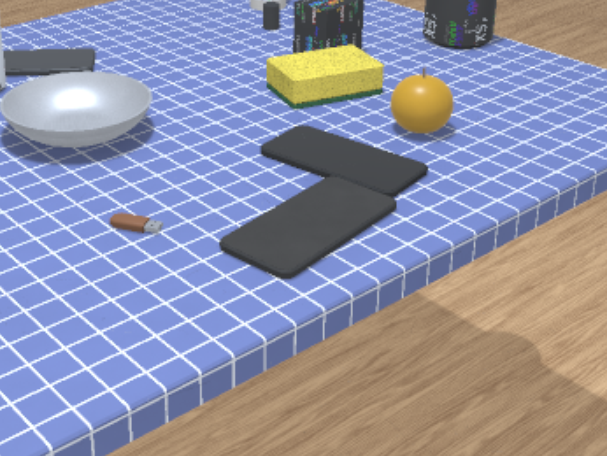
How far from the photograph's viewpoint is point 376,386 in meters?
1.648

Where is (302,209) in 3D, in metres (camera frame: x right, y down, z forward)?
(-0.001, -0.016, 0.877)

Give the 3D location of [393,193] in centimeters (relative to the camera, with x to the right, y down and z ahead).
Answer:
(7.9, -3.1, 91.3)

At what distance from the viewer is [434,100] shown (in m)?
0.999

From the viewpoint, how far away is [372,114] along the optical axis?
107.2cm

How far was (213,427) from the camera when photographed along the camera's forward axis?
5.093ft

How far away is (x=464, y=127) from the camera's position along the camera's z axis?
1050mm

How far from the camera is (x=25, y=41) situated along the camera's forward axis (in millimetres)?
1246

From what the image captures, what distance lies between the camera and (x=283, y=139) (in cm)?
99.6

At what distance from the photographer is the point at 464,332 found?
5.841 feet

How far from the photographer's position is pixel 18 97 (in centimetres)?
102.4
